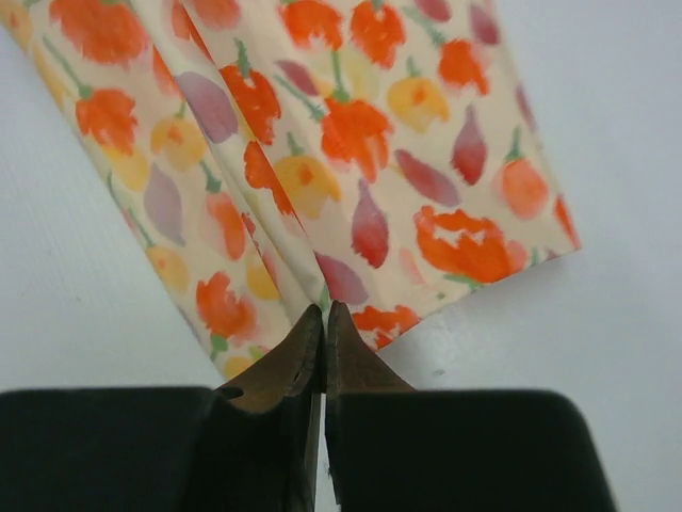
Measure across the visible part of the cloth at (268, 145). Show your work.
Physical span ≈ 21.6 cm
Endpoints: (115, 201), (510, 57)
Apparent span = √((510 - 115)² + (201 - 57)²) = 420 px
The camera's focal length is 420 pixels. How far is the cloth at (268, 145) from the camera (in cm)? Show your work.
Depth = focal length · physical span / apparent span = 420 · 21.6 / 420 = 21.6 cm
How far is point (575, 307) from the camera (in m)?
0.22
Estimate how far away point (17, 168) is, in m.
0.22
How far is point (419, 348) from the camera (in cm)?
22.5
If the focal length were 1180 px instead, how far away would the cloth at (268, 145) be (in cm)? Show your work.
Depth = focal length · physical span / apparent span = 1180 · 21.6 / 420 = 60.7 cm
